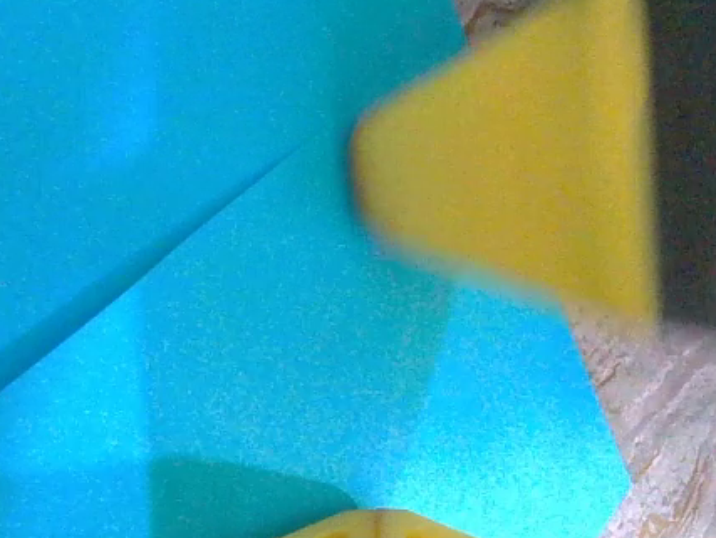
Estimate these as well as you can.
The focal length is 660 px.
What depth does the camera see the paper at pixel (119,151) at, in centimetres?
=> About 7.0 cm.
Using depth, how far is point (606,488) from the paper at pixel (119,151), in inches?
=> About 4.5 in.
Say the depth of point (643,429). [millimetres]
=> About 143 mm.
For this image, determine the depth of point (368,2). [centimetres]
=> About 9.1 cm.
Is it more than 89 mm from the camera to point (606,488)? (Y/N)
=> Y.
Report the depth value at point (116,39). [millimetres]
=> About 69 mm.
